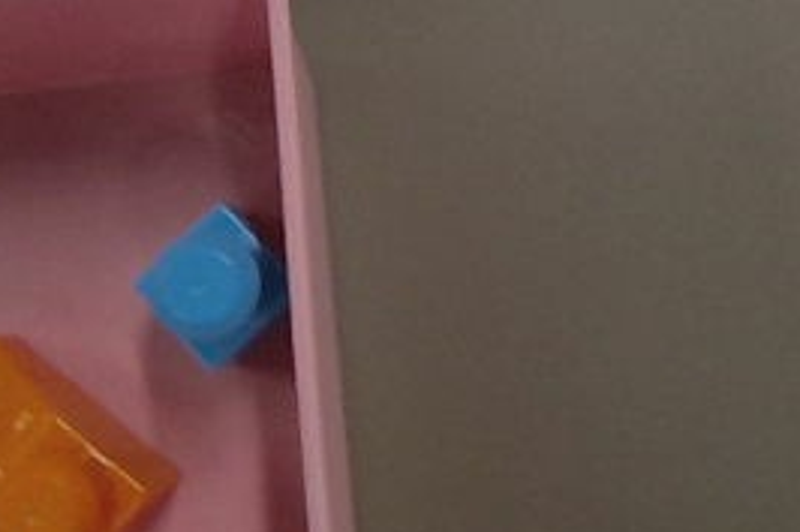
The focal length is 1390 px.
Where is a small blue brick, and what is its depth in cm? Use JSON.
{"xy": [218, 287], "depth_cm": 33.4}
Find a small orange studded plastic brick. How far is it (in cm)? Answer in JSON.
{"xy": [52, 470], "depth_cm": 33.1}
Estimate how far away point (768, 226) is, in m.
0.40
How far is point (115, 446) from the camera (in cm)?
35.9
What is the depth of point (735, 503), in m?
0.39
